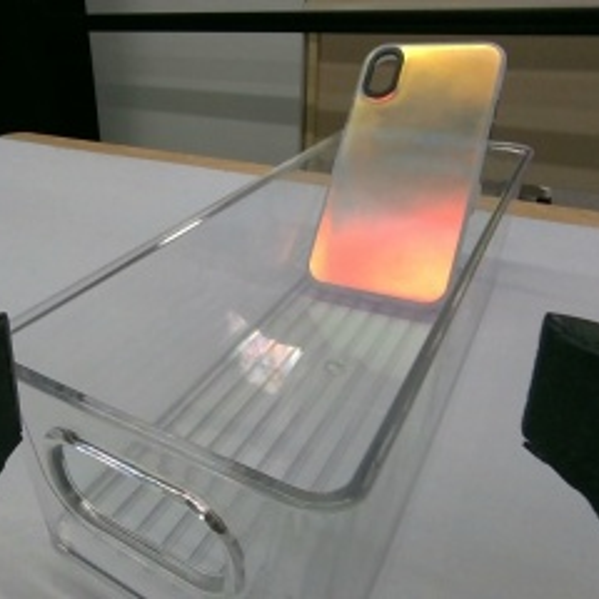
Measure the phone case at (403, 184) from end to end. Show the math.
True size ~ 13.9 cm
Endpoints: (377, 292), (438, 44)
Size in pixels = sqrt((438 - 377)**2 + (292 - 44)**2) = 255 px
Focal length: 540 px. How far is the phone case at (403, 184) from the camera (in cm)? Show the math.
Distance = focal length * true size / size in pixels = 540 * 13.9 / 255 = 29.4 cm
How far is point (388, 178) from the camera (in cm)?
28.4
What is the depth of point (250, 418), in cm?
21.0
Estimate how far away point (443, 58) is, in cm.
28.7
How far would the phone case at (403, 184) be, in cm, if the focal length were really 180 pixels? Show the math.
Distance = focal length * true size / size in pixels = 180 * 13.9 / 255 = 9.8 cm
